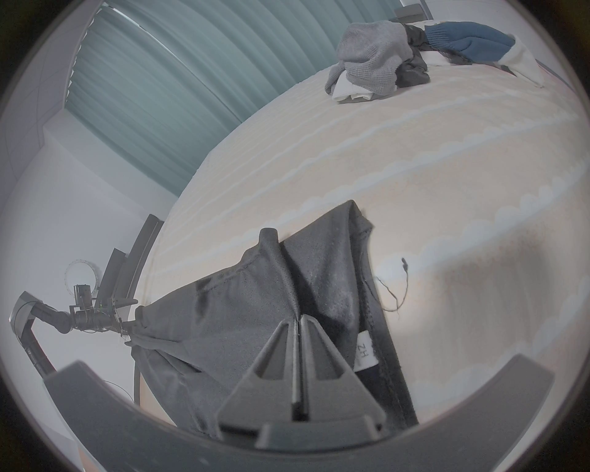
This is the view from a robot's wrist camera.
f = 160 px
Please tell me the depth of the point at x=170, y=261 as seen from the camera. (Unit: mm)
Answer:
375 mm
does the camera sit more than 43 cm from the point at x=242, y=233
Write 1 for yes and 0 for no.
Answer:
0
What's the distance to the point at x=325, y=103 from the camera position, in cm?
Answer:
28.3 cm
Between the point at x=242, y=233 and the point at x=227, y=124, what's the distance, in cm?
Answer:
162.9 cm
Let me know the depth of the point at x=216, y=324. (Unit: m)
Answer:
0.139 m
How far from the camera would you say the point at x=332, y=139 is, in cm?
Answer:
19.0 cm
